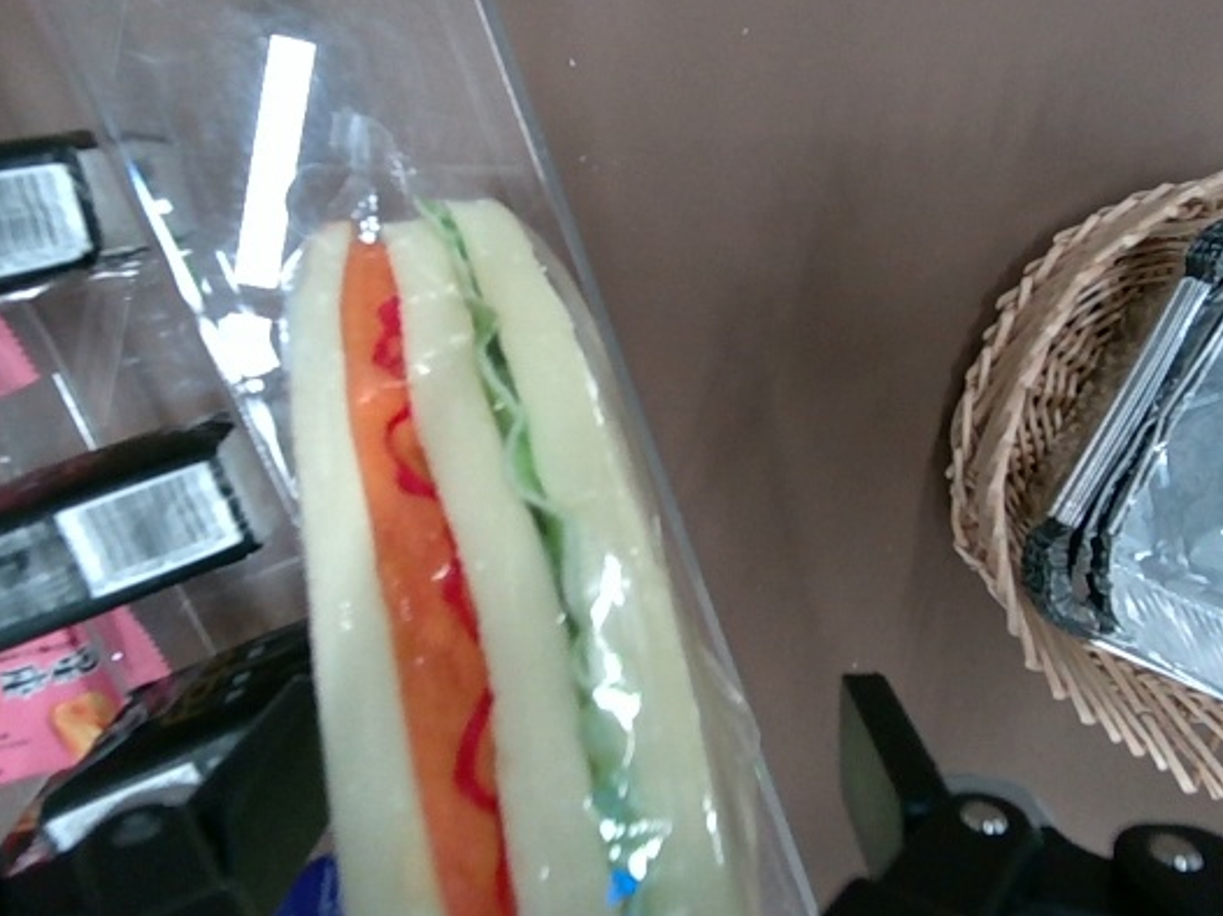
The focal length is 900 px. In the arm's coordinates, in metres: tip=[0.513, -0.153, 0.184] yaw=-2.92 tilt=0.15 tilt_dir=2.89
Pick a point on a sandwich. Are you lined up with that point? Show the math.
Sandwich: at (528, 779)
Going straight down, the gripper lands at: (597, 687)
Offset right in the picture: about -0.012 m
Offset up in the picture: about 0.007 m, ignoring height (the point only appears below the landing spot because of the viewpoint)
Picture right, in the arm's axes = (cos(yaw), sin(yaw)) = (cos(-2.92), sin(-2.92)) = (-0.976, -0.220)
Picture up, in the arm's axes = (-sin(yaw), cos(yaw)) = (0.220, -0.976)
Move = offset right * picture right + offset up * picture up = -0.012 * (-0.976, -0.220) + 0.007 * (0.220, -0.976) = (0.013, -0.004) m
Goal = tip + move = (0.513, -0.153) + (0.013, -0.004) = (0.526, -0.157) m
Distance to move = sqrt(0.013^2 + (-0.004)^2) = 0.014 m
Lined up (within 0.02 m)? 0.014 < 0.02, so yes
